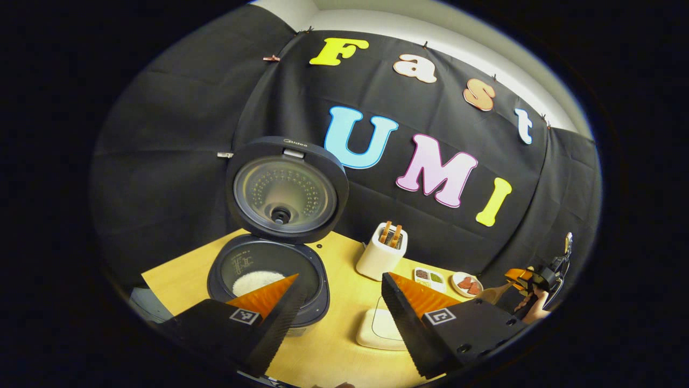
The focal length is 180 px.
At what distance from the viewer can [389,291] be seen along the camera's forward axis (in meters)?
0.115

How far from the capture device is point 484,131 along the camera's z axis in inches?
24.19

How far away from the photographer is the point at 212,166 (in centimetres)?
71.6

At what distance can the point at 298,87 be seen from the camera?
29.98 inches

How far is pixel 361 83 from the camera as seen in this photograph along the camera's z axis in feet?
2.324

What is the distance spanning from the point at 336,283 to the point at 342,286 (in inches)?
0.84

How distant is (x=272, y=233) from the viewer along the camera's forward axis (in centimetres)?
35.9

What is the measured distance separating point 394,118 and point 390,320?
0.897 m

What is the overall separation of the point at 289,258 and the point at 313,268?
69 mm

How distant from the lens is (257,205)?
12.99 inches

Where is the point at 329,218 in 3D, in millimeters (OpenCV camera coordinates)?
(-33, 54, 356)

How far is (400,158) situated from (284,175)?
614 mm

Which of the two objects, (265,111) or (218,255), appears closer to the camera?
(218,255)

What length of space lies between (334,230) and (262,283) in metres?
0.575

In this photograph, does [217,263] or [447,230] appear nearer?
[217,263]

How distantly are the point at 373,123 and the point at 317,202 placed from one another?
1.997 ft

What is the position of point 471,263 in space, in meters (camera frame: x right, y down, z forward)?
(0.783, 0.477, 0.770)

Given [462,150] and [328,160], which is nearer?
[328,160]

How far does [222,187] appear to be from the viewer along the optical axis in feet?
2.739

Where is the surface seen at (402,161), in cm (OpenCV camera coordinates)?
(27.1, -18.0, 75.8)

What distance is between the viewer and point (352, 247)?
0.737 metres

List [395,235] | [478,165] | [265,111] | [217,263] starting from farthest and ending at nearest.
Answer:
[265,111]
[478,165]
[395,235]
[217,263]

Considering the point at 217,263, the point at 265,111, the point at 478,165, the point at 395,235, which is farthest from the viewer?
the point at 265,111
